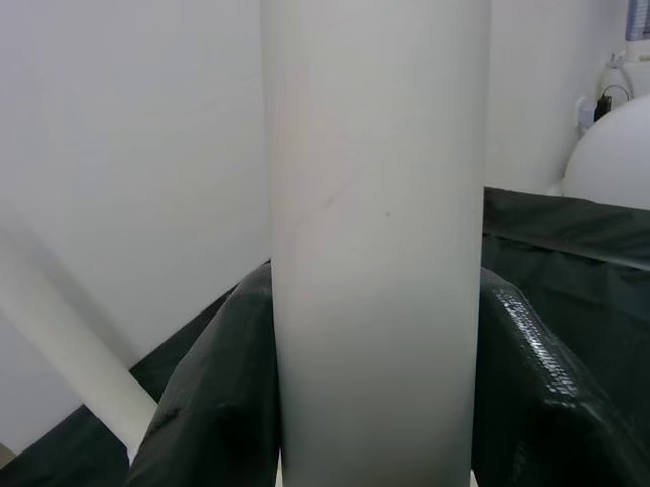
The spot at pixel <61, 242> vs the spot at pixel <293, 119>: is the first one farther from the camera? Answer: Yes.
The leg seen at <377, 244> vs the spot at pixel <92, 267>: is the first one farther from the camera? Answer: No.
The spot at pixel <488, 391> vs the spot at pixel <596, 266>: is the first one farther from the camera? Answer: No.
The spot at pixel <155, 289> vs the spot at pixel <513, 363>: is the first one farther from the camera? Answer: Yes.
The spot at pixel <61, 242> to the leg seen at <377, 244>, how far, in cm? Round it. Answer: About 43 centimetres.
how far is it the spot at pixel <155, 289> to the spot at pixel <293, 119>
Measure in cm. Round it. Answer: About 45 centimetres.
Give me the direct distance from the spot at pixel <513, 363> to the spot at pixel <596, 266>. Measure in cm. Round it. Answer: About 51 centimetres.
